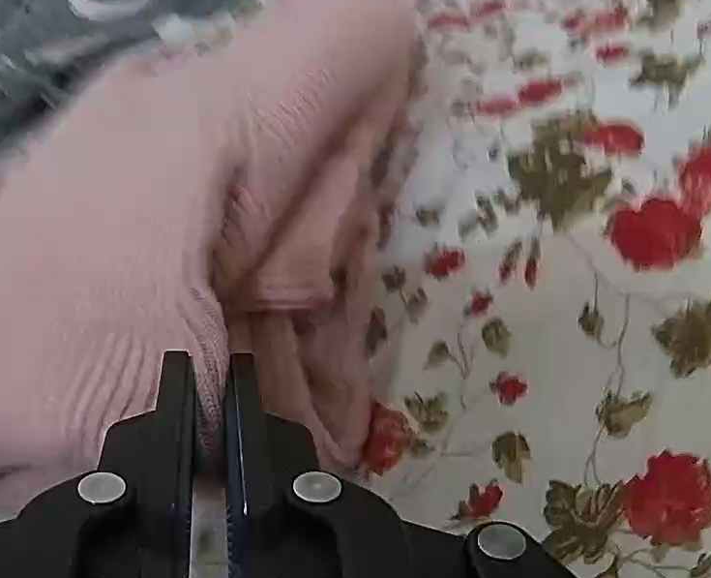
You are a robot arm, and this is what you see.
lens-to-spot at (296,483) distance (inches) ... 3.4
depth separation the spot at (429,288) to the spot at (78,26) (inches) ... 13.8
depth of the spot at (610,268) (inches) ... 5.4
d(the spot at (594,210), the spot at (78,26)) (inches) ... 21.8
